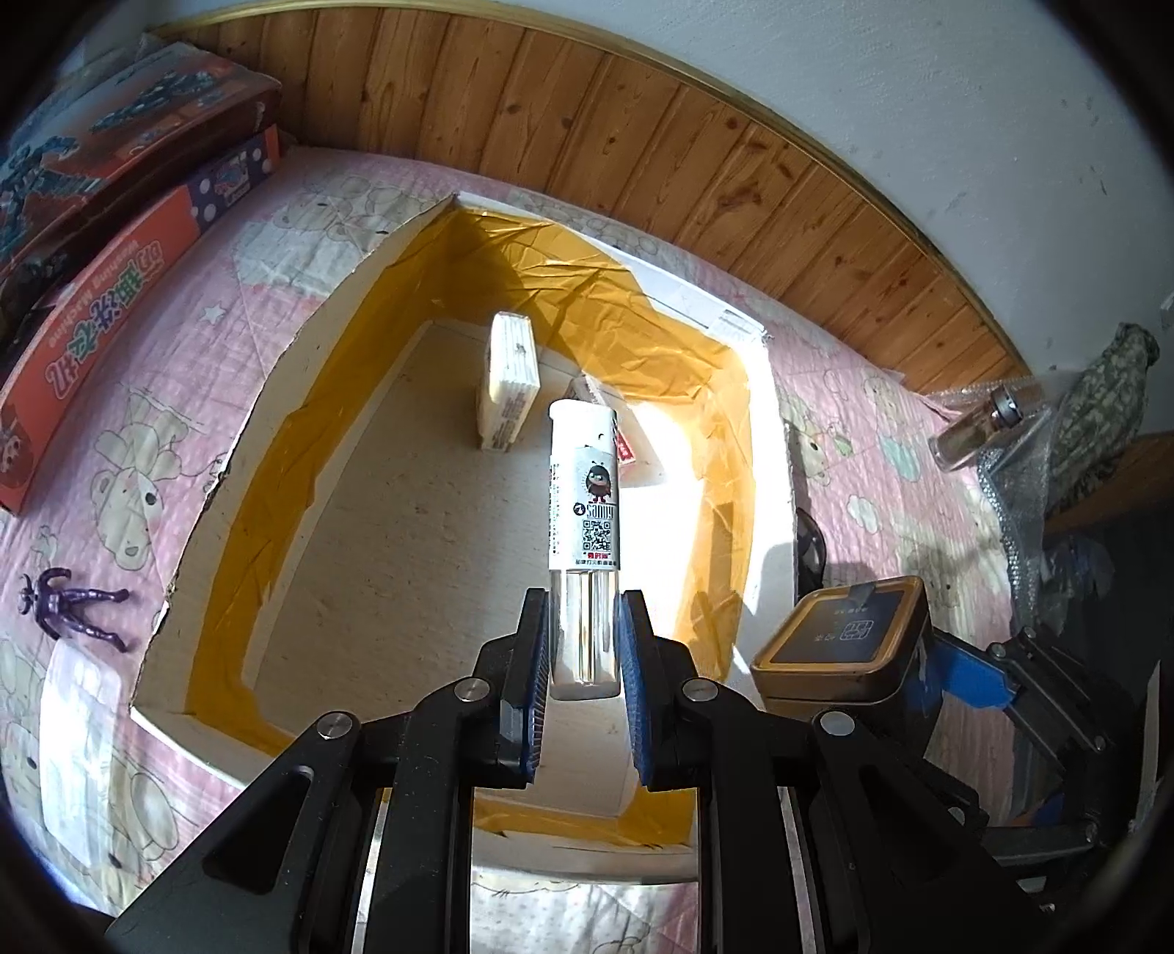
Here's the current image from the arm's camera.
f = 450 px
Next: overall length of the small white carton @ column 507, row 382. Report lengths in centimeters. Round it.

9 cm

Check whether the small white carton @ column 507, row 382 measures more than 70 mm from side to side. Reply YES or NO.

NO

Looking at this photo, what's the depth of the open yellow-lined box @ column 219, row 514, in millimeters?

120 mm

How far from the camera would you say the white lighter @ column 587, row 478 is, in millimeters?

119 mm

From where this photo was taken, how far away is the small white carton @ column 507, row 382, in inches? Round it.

9 in

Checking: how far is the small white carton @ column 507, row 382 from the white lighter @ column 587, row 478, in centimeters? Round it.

13 cm

